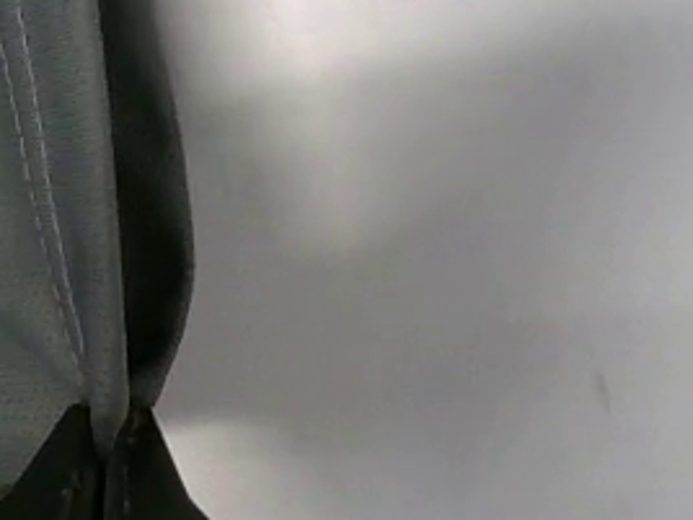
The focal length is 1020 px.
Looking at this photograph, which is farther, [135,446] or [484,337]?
[484,337]

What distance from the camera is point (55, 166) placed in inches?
5.84

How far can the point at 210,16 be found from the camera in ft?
0.48

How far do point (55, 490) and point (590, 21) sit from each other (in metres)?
0.09

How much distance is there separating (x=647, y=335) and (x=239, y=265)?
0.06 metres

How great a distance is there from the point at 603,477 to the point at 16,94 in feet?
0.38

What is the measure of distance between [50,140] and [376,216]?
0.05 m

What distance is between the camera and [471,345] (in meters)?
0.17

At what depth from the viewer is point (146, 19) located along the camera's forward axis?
146mm

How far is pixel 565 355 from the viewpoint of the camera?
169 mm

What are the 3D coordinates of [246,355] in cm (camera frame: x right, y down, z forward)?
(-1.7, 1.6, 17.4)

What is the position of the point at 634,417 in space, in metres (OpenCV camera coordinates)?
(0.046, 0.026, 0.174)

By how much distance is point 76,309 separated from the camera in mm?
158

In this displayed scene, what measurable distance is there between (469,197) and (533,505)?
0.201ft

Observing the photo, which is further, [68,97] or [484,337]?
[484,337]

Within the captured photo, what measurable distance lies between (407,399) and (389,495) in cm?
2.2

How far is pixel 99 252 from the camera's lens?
0.15m

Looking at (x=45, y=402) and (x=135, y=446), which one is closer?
(x=135, y=446)

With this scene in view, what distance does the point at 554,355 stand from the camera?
0.17 m

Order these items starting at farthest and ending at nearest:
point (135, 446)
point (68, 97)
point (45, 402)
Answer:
point (45, 402), point (68, 97), point (135, 446)

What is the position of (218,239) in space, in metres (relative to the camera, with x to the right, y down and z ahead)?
(-0.021, -0.003, 0.163)

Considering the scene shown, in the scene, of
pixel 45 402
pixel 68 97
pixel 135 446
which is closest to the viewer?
pixel 135 446

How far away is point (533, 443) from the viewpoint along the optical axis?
0.586 ft
